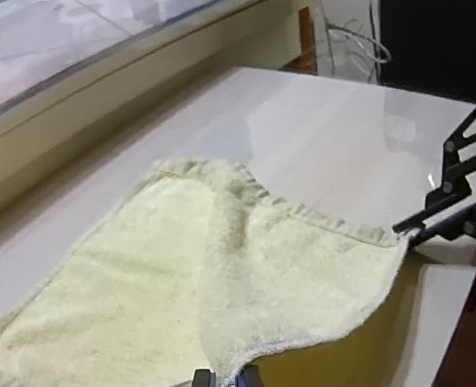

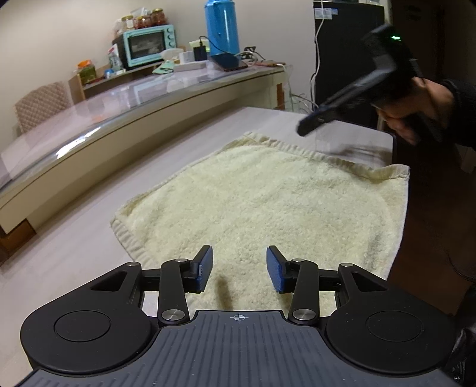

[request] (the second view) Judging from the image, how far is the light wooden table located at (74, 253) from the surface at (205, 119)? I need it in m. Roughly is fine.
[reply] roughly 0.40 meters
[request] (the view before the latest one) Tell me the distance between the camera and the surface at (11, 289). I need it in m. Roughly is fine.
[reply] roughly 0.37 meters
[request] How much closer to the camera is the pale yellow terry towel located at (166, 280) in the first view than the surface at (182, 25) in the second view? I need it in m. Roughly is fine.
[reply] 0.93 meters
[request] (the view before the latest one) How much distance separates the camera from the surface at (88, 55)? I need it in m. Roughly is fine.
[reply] roughly 0.55 meters
